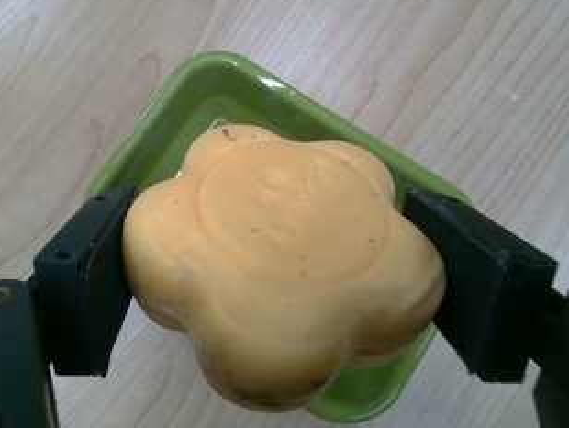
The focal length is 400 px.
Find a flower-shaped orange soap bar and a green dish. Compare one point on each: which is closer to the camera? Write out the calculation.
Flower-shaped orange soap bar: at (281, 267), depth ~ 6.6 cm
Green dish: at (219, 89), depth ~ 15.8 cm
Compare the depths: 6.6 < 15.8
Closer: flower-shaped orange soap bar
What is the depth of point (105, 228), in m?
0.077
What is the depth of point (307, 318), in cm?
6.3
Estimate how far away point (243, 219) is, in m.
0.070
